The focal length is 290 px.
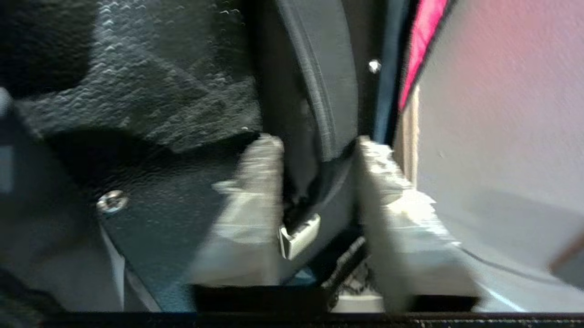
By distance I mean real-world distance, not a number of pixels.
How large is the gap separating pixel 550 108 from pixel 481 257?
415 mm

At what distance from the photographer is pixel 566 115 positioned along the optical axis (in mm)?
313

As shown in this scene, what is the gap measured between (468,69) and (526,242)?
33.8cm

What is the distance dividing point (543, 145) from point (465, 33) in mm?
170

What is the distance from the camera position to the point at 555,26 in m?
0.27

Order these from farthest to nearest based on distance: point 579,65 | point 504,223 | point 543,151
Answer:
1. point 504,223
2. point 543,151
3. point 579,65

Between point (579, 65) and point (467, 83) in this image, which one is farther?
point (467, 83)

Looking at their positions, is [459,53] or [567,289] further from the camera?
[567,289]

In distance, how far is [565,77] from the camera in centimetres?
28.9

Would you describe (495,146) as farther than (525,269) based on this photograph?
No

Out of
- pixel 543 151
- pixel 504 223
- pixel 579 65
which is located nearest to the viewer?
pixel 579 65

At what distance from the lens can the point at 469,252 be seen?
25.18 inches

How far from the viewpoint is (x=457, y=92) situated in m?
0.39

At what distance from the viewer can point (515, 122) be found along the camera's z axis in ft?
1.18

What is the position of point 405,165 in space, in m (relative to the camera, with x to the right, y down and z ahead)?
(0.225, -0.001, 0.577)

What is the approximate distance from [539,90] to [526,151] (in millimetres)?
94

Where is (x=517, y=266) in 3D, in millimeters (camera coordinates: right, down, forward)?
(435, 194, 555)

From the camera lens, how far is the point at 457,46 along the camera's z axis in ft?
1.13

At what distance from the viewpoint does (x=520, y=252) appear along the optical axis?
519 mm

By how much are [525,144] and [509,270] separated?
35.3cm

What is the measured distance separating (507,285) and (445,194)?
27.9cm

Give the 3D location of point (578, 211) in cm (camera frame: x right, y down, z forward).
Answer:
(38.1, 6.0, 38.2)

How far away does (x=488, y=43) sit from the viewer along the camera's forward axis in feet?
1.04
